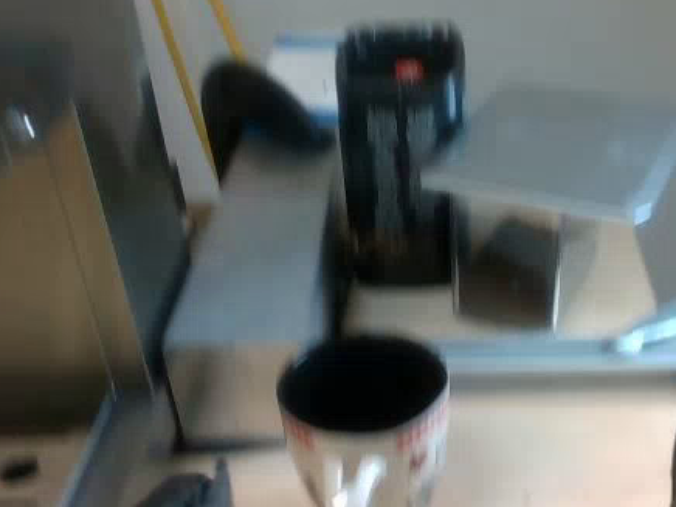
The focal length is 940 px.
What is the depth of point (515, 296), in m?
0.620
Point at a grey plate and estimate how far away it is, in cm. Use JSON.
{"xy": [562, 152], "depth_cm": 58.7}
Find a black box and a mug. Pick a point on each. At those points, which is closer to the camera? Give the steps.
Black box: at (399, 144), depth ≈ 60.3 cm
Mug: at (363, 439), depth ≈ 41.6 cm
Depths: 41.6 < 60.3
Answer: mug
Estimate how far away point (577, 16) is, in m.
1.101
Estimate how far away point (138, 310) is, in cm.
49.5
